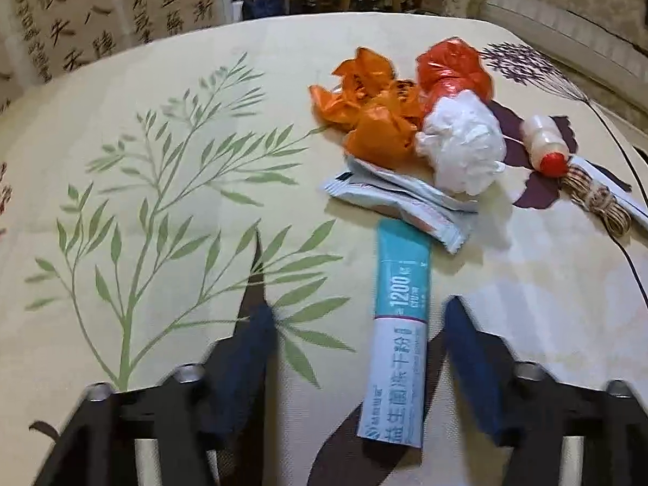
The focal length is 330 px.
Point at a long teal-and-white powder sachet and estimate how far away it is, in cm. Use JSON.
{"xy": [391, 416], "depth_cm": 9.6}
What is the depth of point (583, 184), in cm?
16.1
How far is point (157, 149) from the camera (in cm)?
18.2
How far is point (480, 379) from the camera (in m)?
0.080
